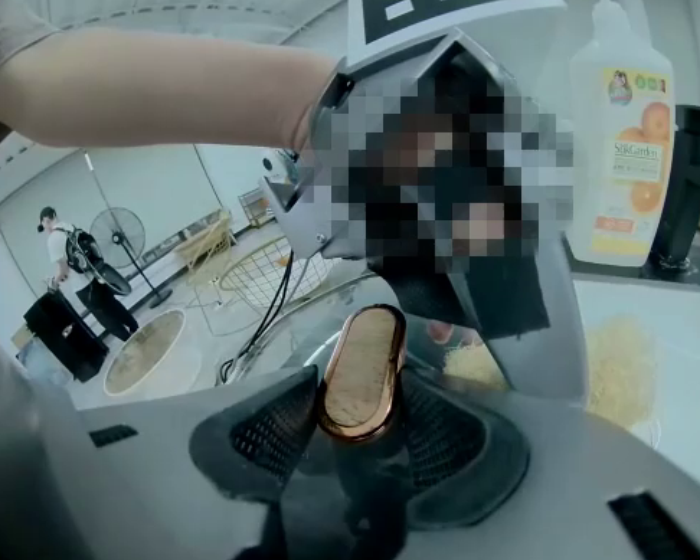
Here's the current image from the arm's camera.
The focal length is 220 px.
1. distance camera the surface at (265, 360)
In mm, please.
211
2. distance camera the surface at (442, 222)
In mm, please.
69
3. distance camera the surface at (274, 169)
In mm, please.
2604
4. distance camera the surface at (223, 328)
In mm, please.
1604
5. distance camera the surface at (219, 189)
In mm, please.
3574
6. distance camera the surface at (376, 416)
In mm, please.
79
